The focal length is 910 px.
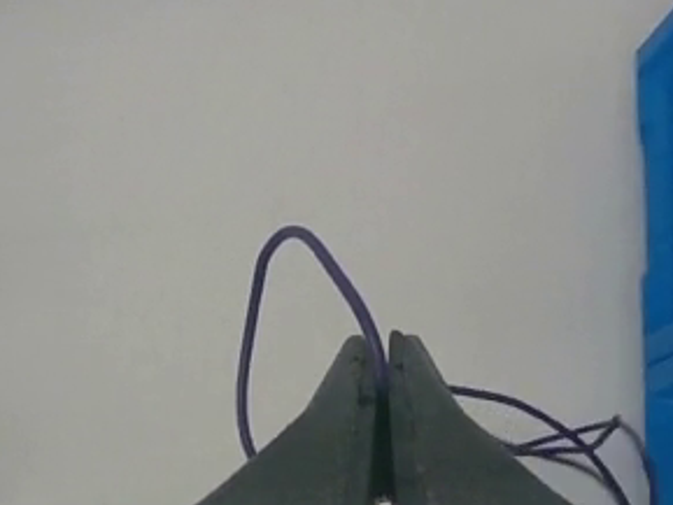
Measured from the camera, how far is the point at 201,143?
22.88 inches

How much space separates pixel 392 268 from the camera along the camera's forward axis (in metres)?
0.495

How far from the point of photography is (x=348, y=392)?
11.5cm

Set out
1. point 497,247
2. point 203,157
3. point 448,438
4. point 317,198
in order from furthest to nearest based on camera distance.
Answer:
1. point 203,157
2. point 317,198
3. point 497,247
4. point 448,438

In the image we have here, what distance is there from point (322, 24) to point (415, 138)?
111mm

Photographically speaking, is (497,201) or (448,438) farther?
(497,201)

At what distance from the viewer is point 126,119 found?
0.616 meters

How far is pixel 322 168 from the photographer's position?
53.6cm

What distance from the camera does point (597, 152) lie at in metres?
0.468

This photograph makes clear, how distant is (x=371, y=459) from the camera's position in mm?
96

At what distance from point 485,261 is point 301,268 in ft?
0.354

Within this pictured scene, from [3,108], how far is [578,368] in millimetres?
458

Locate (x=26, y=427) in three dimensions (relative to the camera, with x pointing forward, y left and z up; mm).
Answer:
(561, 187, -106)

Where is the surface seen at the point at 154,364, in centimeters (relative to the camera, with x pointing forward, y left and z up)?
(53.7, 10.5, -6.5)

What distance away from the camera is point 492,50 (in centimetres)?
51.6

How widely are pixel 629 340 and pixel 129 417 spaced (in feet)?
0.934

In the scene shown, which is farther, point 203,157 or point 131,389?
point 203,157

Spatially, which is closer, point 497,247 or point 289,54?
point 497,247

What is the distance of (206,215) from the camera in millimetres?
560

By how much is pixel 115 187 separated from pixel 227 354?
0.151m

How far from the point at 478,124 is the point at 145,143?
0.741ft

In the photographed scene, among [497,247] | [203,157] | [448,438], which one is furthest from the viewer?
[203,157]

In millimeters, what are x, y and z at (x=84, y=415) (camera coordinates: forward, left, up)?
(546, 148, -96)
